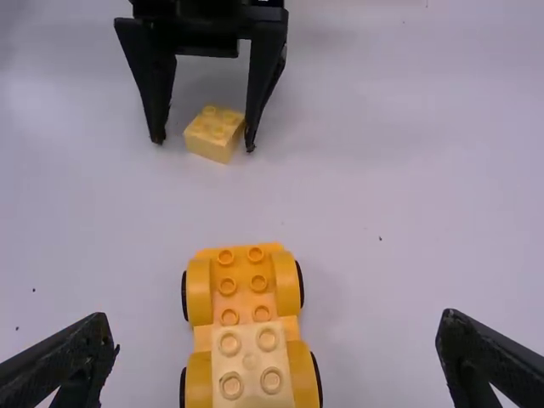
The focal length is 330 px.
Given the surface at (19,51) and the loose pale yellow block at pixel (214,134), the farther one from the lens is the surface at (19,51).
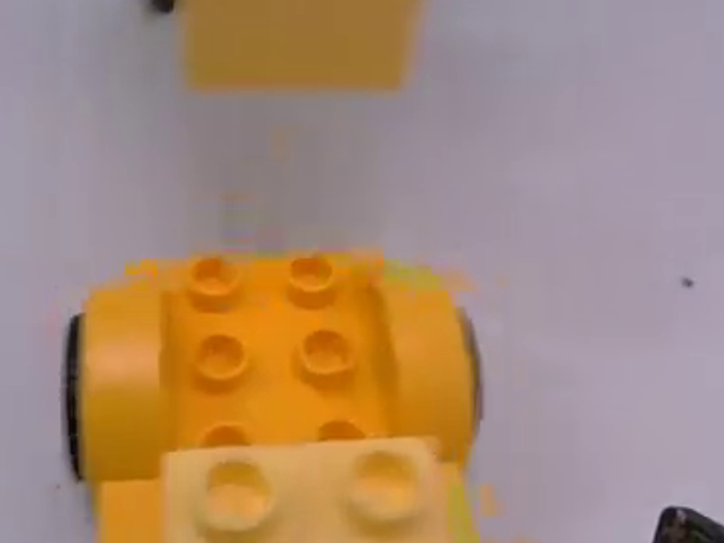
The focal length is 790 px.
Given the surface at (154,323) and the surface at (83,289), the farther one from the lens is the surface at (83,289).
